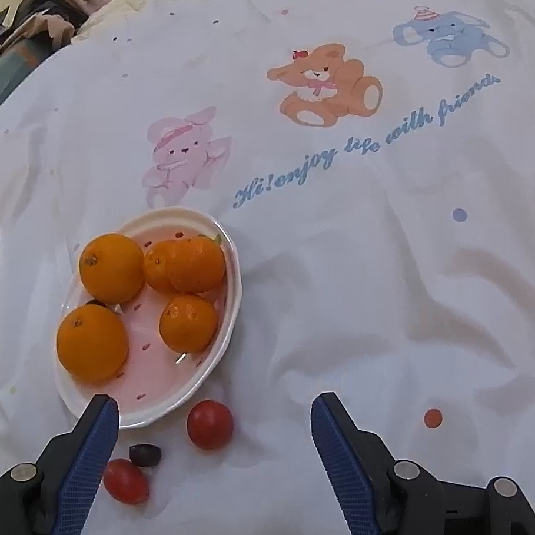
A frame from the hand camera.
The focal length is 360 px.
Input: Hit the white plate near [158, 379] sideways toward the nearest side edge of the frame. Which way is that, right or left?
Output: left
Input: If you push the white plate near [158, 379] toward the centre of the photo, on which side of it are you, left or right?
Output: left
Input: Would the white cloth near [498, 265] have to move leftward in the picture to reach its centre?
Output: yes
